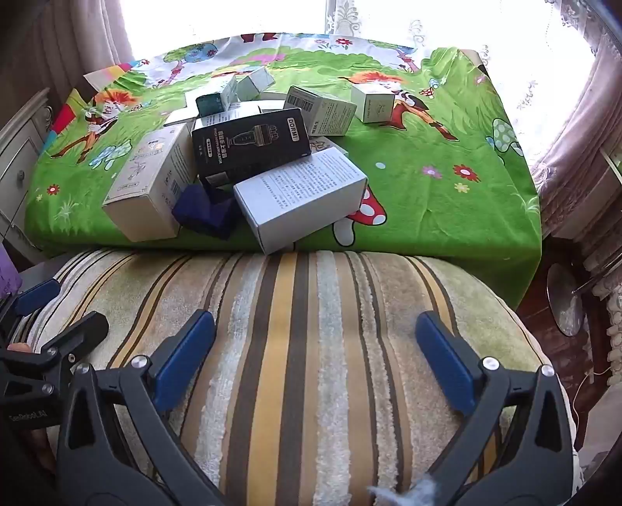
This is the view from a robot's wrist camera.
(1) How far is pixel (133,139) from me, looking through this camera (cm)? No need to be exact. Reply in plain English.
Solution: Relative to the camera, pixel (133,139) sits at a depth of 26 cm.
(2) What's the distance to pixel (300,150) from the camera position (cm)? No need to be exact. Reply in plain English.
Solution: Pixel (300,150) appears at a camera distance of 16 cm.
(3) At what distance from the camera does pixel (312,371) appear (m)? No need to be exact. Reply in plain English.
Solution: Measured from the camera, pixel (312,371) is 0.09 m away.
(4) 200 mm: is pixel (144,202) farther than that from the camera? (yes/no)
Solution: no
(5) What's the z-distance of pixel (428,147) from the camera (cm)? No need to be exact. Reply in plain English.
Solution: The camera sees pixel (428,147) at a depth of 24 cm.
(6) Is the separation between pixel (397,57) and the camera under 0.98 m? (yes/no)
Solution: yes
